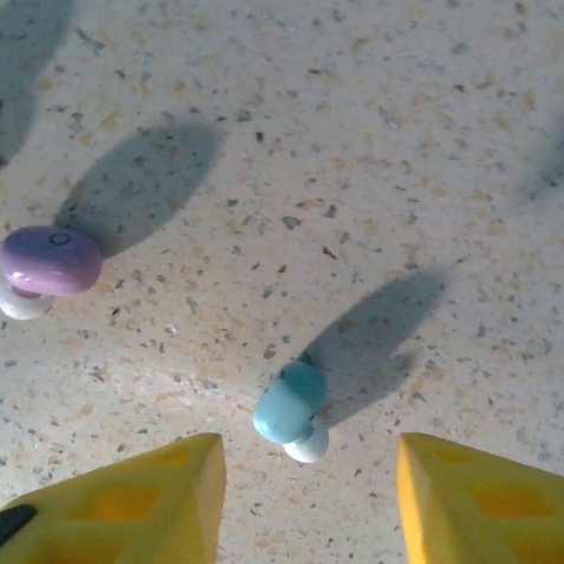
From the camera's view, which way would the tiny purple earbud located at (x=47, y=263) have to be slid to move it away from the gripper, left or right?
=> Left.
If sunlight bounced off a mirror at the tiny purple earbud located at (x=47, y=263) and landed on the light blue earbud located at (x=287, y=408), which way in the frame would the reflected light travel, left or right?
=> Right.
